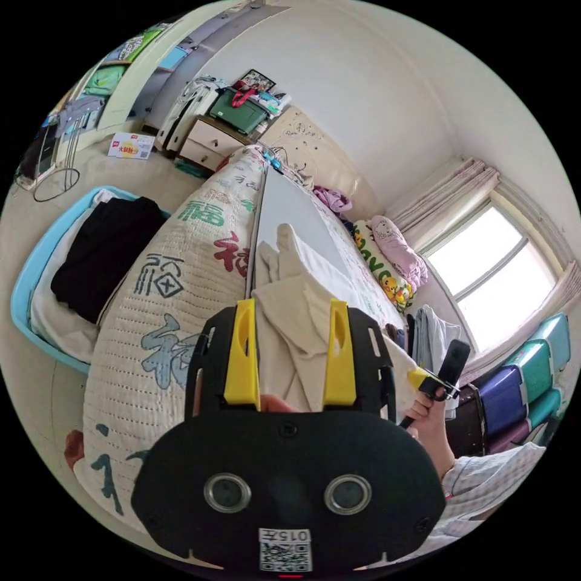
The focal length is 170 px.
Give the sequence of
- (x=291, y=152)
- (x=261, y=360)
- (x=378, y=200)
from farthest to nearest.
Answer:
1. (x=378, y=200)
2. (x=291, y=152)
3. (x=261, y=360)

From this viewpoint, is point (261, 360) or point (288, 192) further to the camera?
point (288, 192)

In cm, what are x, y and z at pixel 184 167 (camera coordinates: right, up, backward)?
(-94.0, 110.5, -104.1)

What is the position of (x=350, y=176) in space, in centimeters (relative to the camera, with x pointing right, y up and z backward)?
(74.5, 151.7, -178.6)

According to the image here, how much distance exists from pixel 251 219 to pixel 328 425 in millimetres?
449

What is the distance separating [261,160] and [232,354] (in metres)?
1.409

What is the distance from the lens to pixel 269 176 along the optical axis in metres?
0.801

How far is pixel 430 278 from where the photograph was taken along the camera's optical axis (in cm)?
154.9

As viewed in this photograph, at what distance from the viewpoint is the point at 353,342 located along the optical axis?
0.276 ft

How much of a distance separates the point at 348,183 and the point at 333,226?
112.1cm

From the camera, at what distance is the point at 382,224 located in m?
1.546

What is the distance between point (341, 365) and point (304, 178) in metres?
1.802

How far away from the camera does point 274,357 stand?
0.660ft

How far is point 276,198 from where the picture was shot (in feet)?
2.037

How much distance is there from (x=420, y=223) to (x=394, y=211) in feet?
1.651

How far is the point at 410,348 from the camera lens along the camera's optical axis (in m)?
0.530

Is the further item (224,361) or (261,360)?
(261,360)

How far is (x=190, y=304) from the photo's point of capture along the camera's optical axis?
18.1cm

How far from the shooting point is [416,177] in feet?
5.715

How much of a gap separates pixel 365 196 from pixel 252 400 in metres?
2.642

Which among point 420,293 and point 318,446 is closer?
point 318,446

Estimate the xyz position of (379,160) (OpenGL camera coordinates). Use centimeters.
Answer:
(112.6, 174.5, -161.7)

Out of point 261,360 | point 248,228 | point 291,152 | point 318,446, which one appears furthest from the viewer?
point 291,152
